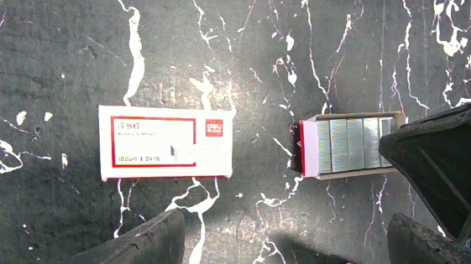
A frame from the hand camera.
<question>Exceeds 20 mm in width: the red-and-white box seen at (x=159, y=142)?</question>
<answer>Yes</answer>
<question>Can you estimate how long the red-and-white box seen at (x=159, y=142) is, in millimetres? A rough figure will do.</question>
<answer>68</answer>
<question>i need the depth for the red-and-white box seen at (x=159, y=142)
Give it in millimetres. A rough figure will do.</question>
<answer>194</answer>
